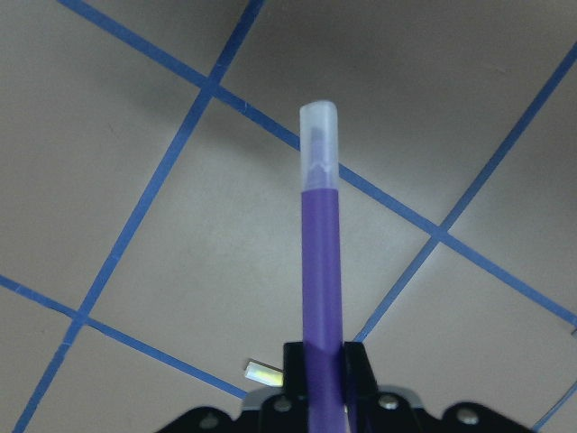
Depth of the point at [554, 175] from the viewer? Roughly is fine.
About 15 in
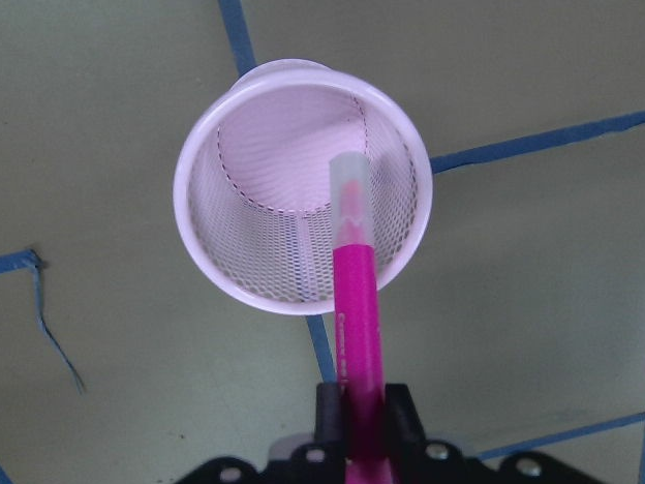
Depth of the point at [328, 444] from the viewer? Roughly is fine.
About 5 in
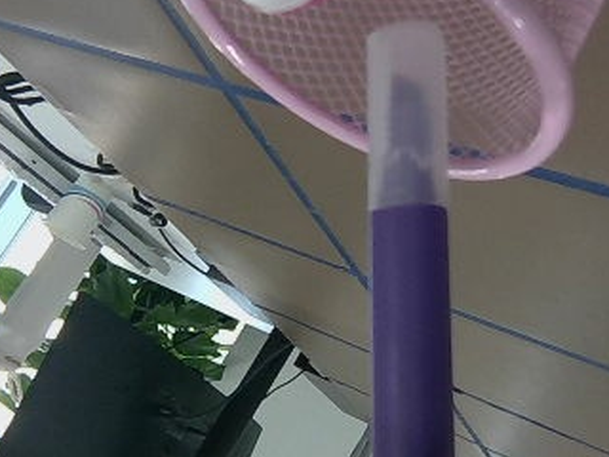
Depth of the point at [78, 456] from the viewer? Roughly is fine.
About 43 in
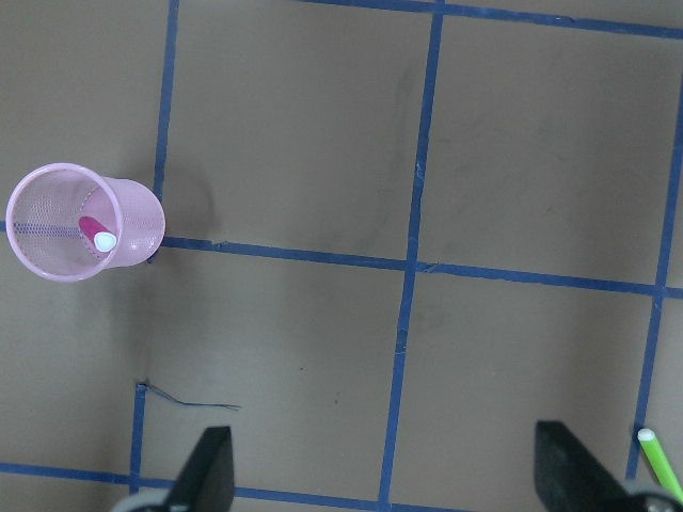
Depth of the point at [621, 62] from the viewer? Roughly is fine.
About 18 in
